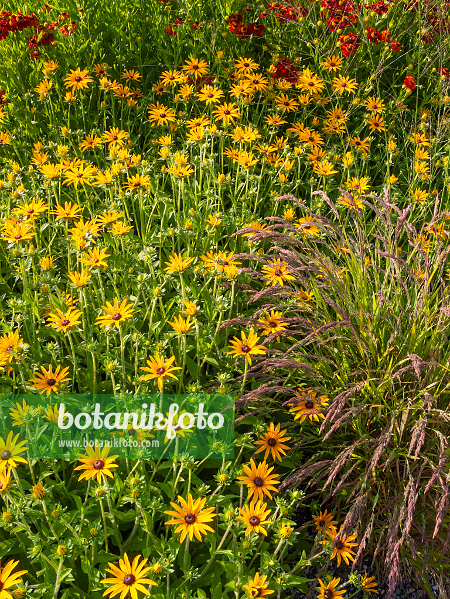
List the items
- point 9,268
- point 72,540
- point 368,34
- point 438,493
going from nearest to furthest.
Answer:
point 72,540 < point 438,493 < point 9,268 < point 368,34

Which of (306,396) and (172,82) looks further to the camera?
(172,82)

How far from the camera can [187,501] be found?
5.99 feet

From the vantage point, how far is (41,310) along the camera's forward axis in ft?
8.96

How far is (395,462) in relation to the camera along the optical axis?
226 centimetres

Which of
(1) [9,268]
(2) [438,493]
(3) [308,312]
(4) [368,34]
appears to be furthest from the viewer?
(4) [368,34]

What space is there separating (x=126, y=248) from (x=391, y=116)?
277 centimetres

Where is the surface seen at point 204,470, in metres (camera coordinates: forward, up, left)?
(2.34, -0.81, 0.10)

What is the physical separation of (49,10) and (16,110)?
1198mm

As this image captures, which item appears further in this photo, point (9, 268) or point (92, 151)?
point (92, 151)

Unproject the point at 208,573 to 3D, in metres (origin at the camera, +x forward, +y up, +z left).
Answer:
(1.98, -1.10, 0.06)

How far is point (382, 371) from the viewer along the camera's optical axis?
2.00 m

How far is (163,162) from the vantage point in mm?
3969

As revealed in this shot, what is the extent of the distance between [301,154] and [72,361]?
2.12 m

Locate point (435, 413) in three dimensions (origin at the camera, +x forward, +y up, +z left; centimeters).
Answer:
(223, -52, -95)

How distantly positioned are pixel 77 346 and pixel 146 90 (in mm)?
2783

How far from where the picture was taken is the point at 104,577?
1.82 m

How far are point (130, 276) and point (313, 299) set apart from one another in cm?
102

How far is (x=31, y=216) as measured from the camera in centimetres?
254

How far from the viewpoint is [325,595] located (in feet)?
6.08

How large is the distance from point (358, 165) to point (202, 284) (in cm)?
198

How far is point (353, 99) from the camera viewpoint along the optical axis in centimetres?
406
